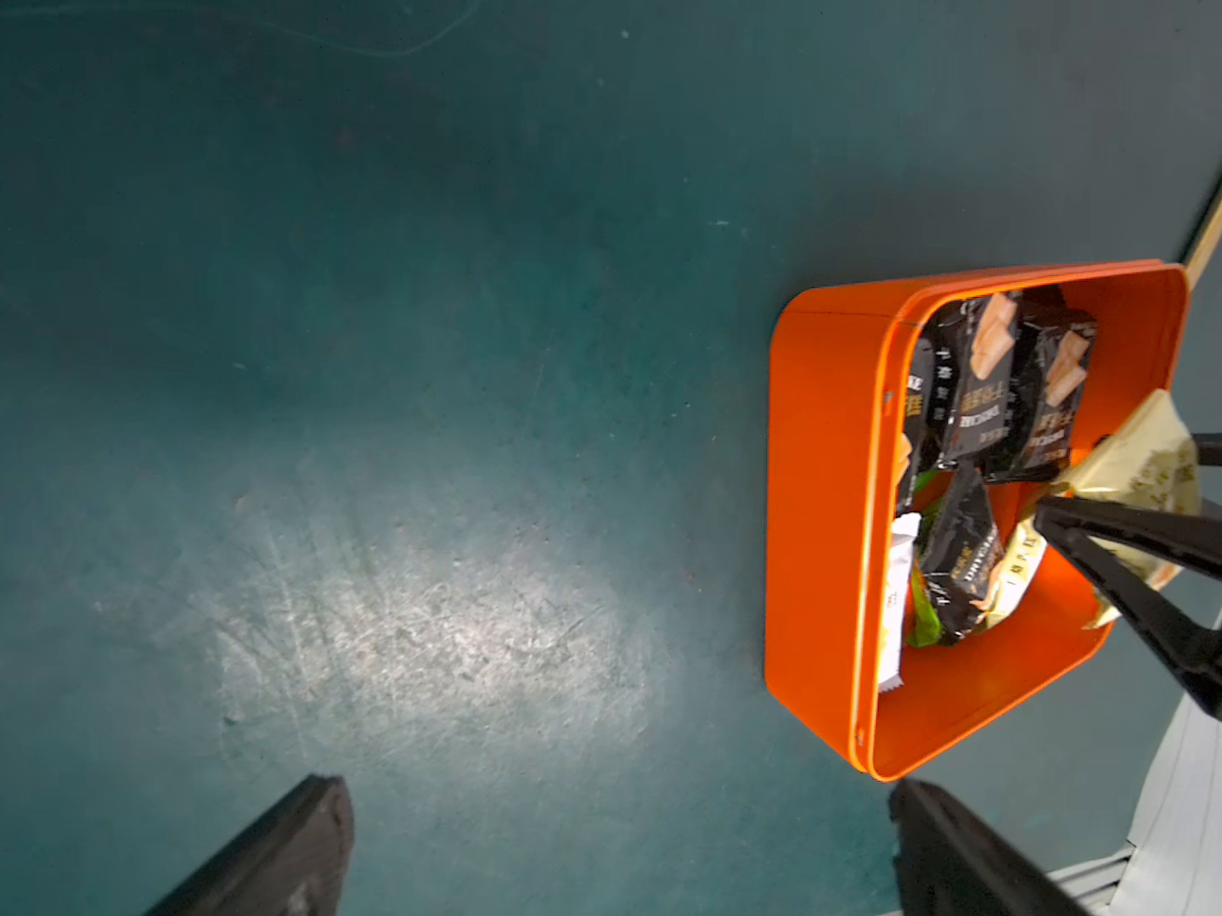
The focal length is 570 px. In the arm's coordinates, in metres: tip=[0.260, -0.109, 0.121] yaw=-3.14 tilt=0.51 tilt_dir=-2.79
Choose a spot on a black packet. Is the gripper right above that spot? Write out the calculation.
Black packet: at (1056, 330)
Where the gripper would land: (468, 570)
Error right in the image ≈ 0.250 m
Error up in the image ≈ 0.068 m
Image right, in the arm's axes = (cos(yaw), sin(yaw)) = (cos(-3.14), sin(-3.14)) = (-1.000, -0.002)
Image up, in the arm's axes = (-sin(yaw), cos(yaw)) = (0.002, -1.000)
Move = error right * image right + error up * image up = 0.250 * (-1.000, -0.002) + 0.068 * (0.002, -1.000) = (-0.250, -0.069) m
Target = tip + move = (0.260, -0.109) + (-0.250, -0.069) = (0.010, -0.178) m
Length of the move = sqrt((-0.250)^2 + (-0.069)^2) = 0.259 m
Lined up (within 0.02 m)? 0.259 >= 0.02, so no
